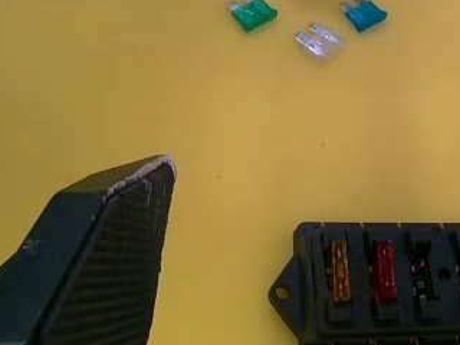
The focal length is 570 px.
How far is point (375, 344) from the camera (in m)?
0.183
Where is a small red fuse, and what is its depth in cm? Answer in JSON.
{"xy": [339, 247], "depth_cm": 18.3}
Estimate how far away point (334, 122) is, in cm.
23.6
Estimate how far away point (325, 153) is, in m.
0.227
